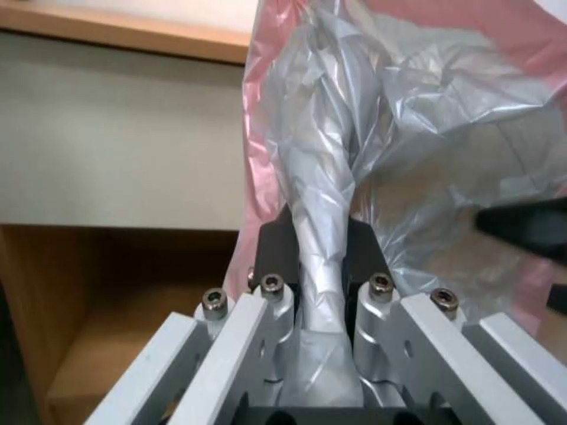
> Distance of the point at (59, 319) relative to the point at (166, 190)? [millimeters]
265 mm.
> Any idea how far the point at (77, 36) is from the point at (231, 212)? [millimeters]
189 mm.
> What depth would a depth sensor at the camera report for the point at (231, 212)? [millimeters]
342 mm.
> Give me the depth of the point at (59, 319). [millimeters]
422 mm.
